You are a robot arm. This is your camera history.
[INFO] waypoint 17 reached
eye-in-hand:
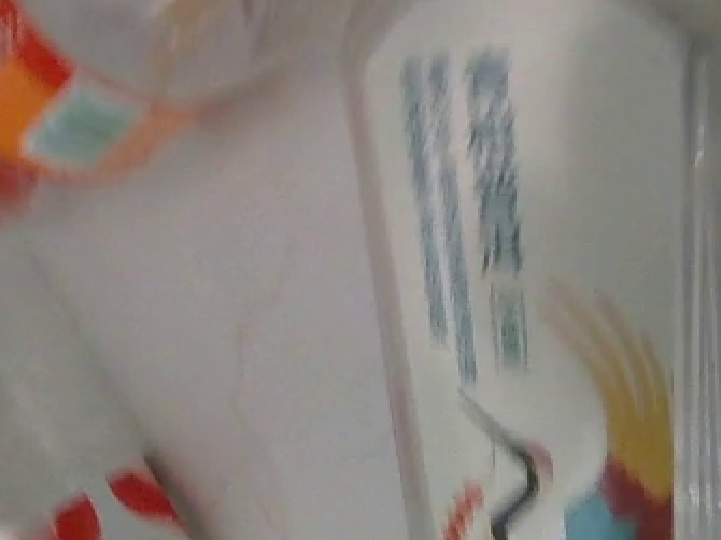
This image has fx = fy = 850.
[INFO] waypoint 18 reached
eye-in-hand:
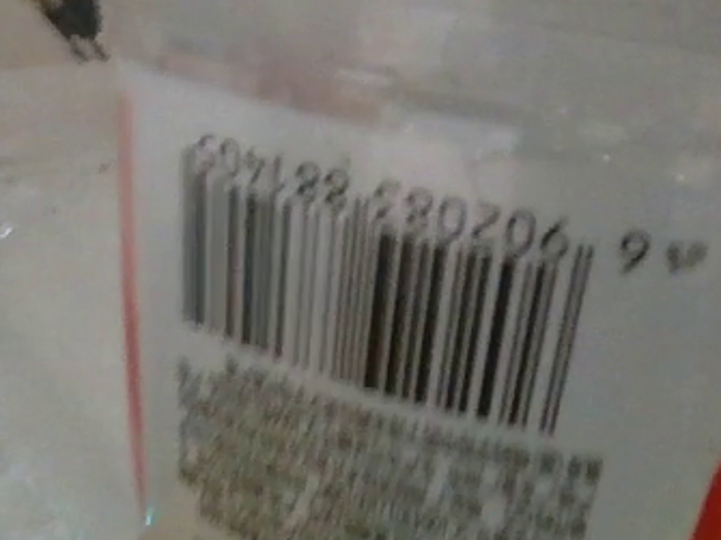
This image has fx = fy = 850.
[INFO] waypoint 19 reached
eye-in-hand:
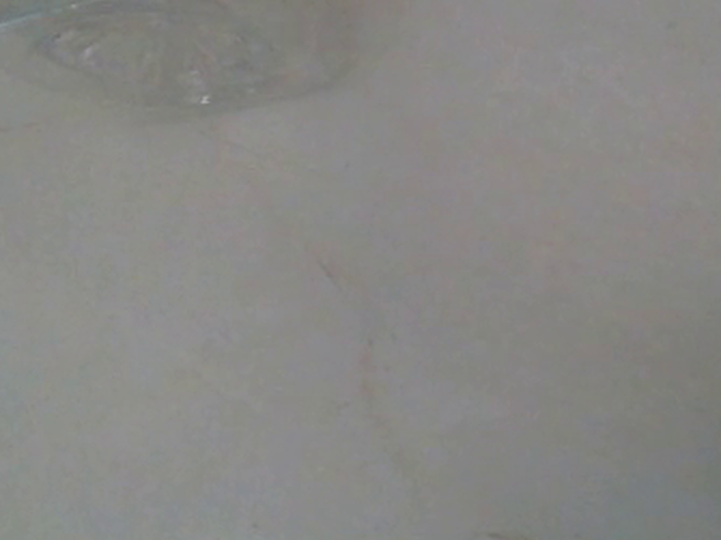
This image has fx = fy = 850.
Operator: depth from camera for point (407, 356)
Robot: 0.172 m
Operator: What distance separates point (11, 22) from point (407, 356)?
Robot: 0.097 m
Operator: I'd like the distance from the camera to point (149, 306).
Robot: 0.199 m
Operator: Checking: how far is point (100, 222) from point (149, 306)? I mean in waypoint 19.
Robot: 0.025 m
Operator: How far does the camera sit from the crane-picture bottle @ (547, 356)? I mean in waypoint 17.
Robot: 0.116 m
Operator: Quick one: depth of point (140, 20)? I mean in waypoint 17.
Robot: 0.160 m
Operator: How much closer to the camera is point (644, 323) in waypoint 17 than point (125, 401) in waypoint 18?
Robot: 0.044 m
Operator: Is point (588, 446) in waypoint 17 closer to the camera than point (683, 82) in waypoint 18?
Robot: no
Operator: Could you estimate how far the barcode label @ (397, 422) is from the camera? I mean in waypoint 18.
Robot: 0.057 m
